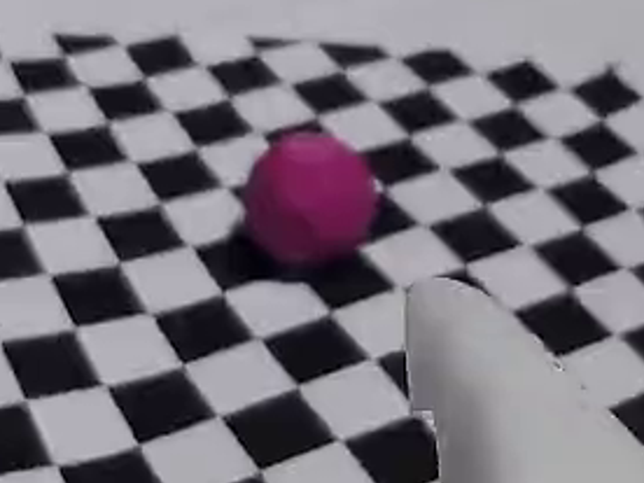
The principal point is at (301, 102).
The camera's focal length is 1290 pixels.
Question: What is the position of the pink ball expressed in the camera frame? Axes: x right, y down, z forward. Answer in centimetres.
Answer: (0.2, 2.3, 31.4)

